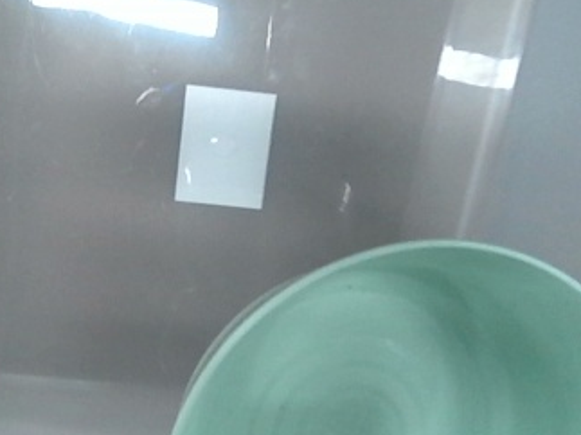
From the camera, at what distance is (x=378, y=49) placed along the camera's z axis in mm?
281

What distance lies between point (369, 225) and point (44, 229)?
13.4cm

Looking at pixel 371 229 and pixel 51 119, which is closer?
pixel 51 119

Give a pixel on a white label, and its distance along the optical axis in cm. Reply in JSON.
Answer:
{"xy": [225, 144], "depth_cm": 27.9}

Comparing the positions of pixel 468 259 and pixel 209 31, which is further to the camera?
pixel 209 31

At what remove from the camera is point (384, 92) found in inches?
11.20

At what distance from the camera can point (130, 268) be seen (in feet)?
0.93

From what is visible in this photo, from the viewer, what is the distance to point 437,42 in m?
0.28

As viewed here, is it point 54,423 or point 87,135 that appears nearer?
point 87,135

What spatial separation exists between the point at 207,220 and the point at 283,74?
65 mm

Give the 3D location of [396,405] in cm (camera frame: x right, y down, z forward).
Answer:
(3.1, 5.5, 20.6)

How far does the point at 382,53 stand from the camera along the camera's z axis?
28.1 cm

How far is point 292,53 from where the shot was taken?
0.905 feet

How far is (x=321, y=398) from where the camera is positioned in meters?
0.20

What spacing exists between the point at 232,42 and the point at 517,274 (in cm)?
15.4

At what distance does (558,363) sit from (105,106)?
0.602 feet

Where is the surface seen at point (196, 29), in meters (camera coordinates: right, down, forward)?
(-0.036, -0.072, 0.269)

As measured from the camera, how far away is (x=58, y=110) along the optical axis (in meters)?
0.27
